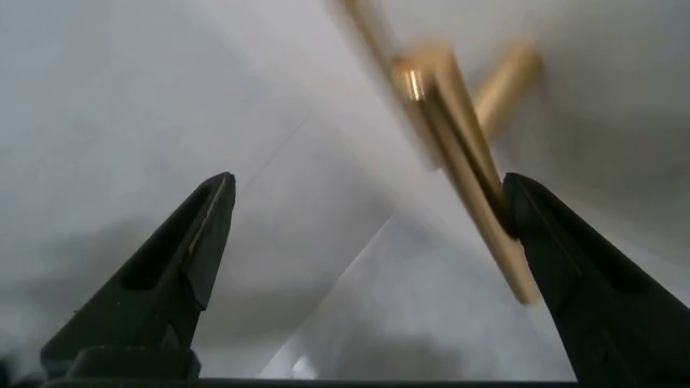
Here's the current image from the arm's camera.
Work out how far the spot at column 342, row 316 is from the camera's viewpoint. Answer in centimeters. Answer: Close to 82.9 centimeters.
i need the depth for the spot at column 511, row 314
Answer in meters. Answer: 0.650 meters, roughly.
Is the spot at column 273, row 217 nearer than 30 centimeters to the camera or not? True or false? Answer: False
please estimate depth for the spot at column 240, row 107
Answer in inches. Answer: 21.4 inches, roughly.
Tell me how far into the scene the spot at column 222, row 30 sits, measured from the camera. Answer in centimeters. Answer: Approximately 48.3 centimeters.
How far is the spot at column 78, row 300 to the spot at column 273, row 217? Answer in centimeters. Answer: Looks like 33.3 centimeters.
